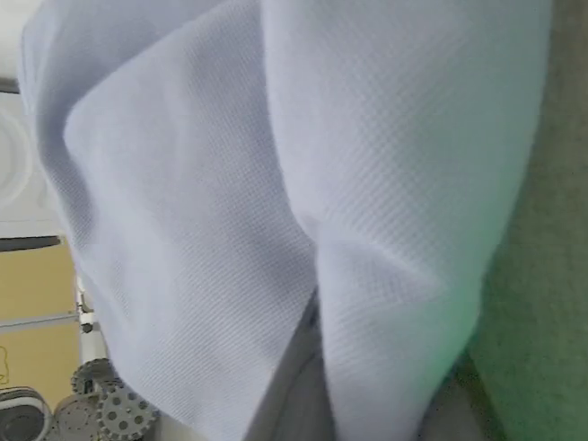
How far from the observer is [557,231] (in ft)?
0.25

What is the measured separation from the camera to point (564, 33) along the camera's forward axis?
7.1cm

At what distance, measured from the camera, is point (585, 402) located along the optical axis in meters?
0.08

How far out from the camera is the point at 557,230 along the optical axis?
0.08 metres

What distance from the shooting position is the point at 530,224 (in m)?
0.08
